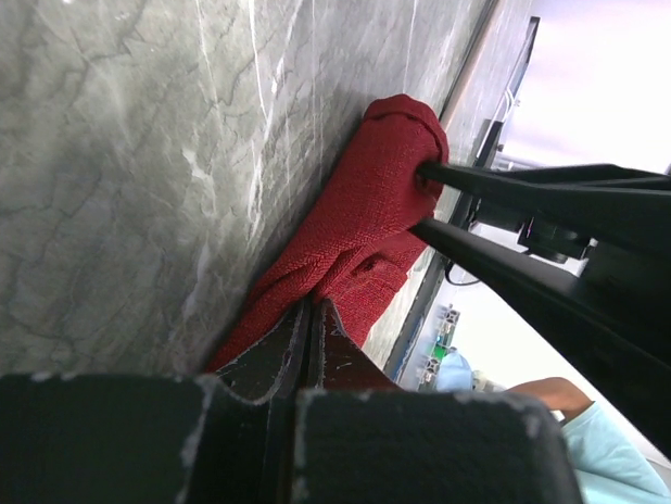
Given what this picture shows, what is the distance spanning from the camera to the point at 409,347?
0.462 m

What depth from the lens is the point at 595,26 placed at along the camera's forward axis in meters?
0.579

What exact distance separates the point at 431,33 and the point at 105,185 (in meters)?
0.178

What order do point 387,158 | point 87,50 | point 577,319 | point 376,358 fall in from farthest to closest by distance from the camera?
point 376,358
point 387,158
point 577,319
point 87,50

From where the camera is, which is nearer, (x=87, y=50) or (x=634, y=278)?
(x=87, y=50)

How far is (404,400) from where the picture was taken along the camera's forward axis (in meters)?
0.033

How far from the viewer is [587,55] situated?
0.615 metres

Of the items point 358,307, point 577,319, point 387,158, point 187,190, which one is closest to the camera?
point 187,190

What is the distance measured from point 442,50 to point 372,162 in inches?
4.74

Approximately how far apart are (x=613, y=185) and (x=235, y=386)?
12.8 centimetres

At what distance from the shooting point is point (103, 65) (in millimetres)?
63

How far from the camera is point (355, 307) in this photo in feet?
0.573

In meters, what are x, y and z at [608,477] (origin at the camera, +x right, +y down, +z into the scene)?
(0.641, 0.528, 0.987)

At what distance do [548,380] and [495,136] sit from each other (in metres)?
0.700

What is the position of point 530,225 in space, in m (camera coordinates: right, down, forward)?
(0.223, -0.030, 0.486)

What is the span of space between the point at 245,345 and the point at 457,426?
0.316 feet

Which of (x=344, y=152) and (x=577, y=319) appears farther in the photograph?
(x=344, y=152)

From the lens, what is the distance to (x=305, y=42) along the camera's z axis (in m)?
0.109

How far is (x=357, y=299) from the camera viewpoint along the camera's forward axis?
17.3cm

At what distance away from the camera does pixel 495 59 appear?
0.398 metres

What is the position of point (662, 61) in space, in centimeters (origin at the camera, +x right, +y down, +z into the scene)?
(44.3, -25.8, 57.6)

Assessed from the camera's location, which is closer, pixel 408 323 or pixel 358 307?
pixel 358 307
